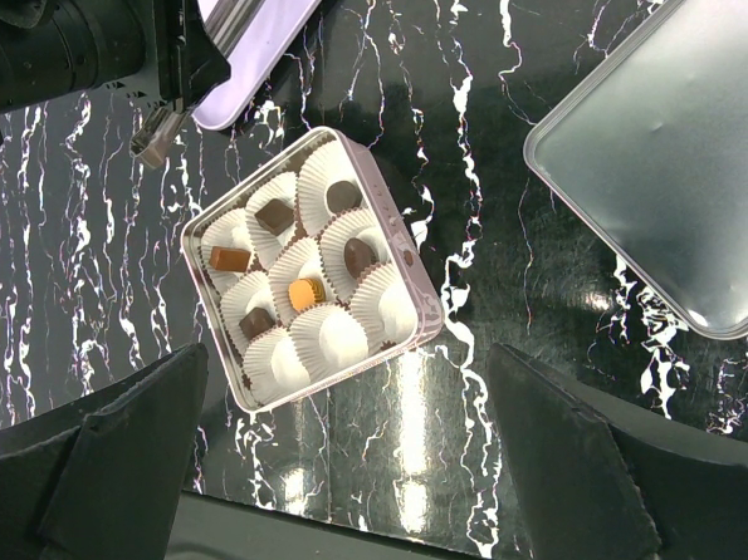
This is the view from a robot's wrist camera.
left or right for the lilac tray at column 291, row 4 Looks like left.
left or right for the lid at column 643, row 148 Looks like right.
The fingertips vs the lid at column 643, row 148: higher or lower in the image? In the image, the fingertips appear lower than the lid at column 643, row 148.
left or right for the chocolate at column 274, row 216 Looks like left.
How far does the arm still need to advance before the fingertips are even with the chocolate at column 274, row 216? Still 25.3 centimetres.
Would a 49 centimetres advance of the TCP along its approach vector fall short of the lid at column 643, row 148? No
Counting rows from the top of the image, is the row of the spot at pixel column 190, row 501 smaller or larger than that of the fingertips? The row number is larger for the spot at pixel column 190, row 501.
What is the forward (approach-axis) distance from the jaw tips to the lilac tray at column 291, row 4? 41.6 centimetres.
